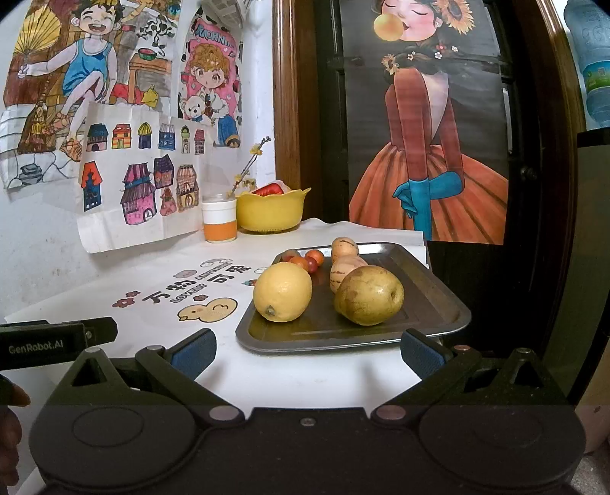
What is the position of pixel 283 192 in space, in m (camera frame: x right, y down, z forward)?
(-0.059, -0.167, 0.659)

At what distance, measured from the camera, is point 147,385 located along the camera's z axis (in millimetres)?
73

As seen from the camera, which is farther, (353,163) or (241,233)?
(353,163)

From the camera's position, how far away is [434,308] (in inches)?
10.06

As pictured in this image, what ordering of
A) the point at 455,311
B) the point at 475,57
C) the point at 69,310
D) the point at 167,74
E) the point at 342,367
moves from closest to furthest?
the point at 342,367, the point at 455,311, the point at 69,310, the point at 167,74, the point at 475,57

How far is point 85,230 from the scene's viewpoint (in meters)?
0.35

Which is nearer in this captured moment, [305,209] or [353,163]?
[305,209]

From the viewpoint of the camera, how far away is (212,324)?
0.861 feet

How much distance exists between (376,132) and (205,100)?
1.904 feet

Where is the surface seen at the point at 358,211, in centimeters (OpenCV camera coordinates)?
(17.9, -18.3, 100.1)

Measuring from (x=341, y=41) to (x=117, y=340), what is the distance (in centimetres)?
112.0

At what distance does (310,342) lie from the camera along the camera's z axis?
0.21 meters

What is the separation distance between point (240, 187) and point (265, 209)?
0.09 m

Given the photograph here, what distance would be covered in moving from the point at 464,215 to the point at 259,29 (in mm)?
950

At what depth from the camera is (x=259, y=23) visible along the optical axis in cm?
68.8

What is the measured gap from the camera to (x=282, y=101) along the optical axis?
752 millimetres

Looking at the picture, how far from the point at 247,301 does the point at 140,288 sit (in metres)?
0.17

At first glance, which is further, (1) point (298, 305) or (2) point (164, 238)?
(2) point (164, 238)

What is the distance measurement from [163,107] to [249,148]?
352 millimetres

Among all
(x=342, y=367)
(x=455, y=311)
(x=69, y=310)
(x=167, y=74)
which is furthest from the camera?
(x=167, y=74)

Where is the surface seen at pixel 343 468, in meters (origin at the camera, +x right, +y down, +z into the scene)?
(0.006, 0.036, 0.040)

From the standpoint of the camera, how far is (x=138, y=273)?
41.2cm

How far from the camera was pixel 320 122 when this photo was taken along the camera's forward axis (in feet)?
3.08
